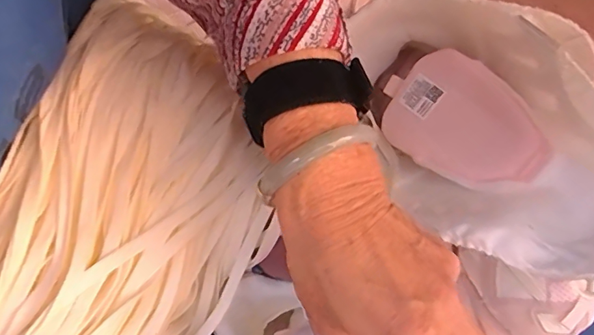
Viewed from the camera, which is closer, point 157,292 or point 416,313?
point 416,313

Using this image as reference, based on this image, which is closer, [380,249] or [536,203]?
[380,249]

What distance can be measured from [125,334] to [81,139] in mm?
113

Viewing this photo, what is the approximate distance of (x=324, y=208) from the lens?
0.705ft

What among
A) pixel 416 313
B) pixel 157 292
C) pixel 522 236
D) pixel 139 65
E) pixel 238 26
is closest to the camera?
pixel 416 313

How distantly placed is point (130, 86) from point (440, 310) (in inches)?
8.71

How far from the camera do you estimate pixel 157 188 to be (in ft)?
0.94

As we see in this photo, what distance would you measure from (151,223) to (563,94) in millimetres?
246

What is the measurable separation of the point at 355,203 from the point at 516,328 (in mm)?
324

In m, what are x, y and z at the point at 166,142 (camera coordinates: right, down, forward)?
(-0.080, -0.015, 0.294)

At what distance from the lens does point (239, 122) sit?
0.31 meters

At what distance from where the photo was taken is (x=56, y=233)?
0.866 feet

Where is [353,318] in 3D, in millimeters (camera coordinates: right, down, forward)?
(26, 67, 206)

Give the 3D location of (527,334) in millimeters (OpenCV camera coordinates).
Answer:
(224, 162, 436)

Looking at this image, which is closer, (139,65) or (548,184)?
(548,184)

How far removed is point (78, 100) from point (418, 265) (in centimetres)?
21.6

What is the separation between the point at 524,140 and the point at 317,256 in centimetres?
15.8

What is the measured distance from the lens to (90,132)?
284 mm

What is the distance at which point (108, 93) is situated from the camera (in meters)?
0.29

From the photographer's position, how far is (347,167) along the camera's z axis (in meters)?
0.22

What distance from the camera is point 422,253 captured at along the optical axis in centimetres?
21.7

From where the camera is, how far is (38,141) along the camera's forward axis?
276 millimetres

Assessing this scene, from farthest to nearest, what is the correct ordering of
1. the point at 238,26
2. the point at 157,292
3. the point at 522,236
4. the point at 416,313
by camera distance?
1. the point at 157,292
2. the point at 522,236
3. the point at 238,26
4. the point at 416,313
